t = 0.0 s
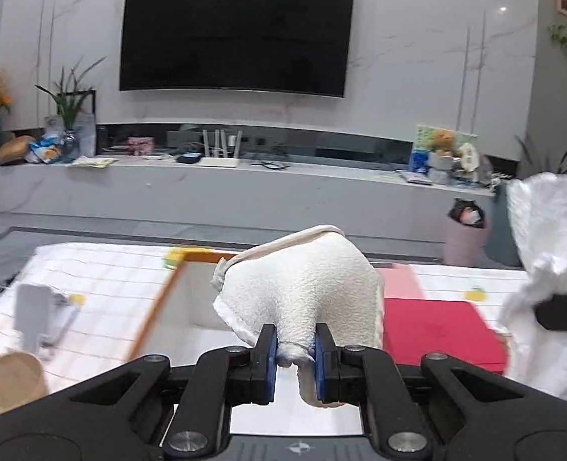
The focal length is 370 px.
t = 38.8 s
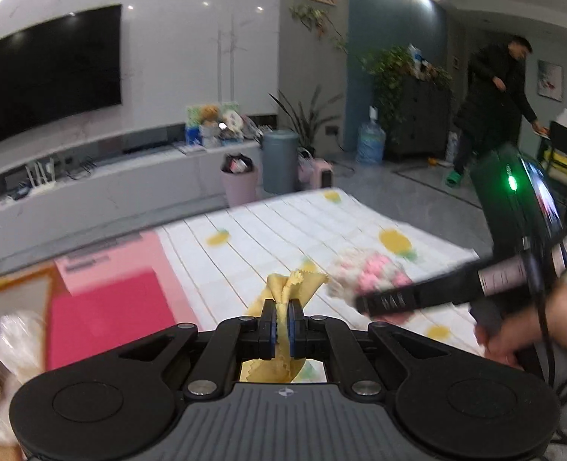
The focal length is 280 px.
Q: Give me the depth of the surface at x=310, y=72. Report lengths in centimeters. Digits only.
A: 205
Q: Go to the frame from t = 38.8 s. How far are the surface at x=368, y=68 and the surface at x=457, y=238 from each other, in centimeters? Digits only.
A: 181
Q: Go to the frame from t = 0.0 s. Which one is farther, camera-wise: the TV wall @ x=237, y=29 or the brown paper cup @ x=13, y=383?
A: TV wall
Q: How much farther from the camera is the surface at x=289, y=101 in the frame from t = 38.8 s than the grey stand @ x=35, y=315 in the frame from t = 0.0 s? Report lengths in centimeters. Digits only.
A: 168
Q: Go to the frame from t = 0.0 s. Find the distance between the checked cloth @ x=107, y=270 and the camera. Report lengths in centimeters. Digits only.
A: 59
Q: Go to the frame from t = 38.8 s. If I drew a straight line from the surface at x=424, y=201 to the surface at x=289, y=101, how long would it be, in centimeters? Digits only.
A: 127
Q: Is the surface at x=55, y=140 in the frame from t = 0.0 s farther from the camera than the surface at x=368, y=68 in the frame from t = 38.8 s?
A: no
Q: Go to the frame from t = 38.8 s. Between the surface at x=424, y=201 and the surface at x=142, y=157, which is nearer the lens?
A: surface at x=142, y=157
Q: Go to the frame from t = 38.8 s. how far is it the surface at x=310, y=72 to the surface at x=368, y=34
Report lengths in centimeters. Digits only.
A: 88
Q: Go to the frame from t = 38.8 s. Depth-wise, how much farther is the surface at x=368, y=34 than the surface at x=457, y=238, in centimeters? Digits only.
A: 81
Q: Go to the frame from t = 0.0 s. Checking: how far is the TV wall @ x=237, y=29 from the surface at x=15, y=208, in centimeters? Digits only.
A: 162
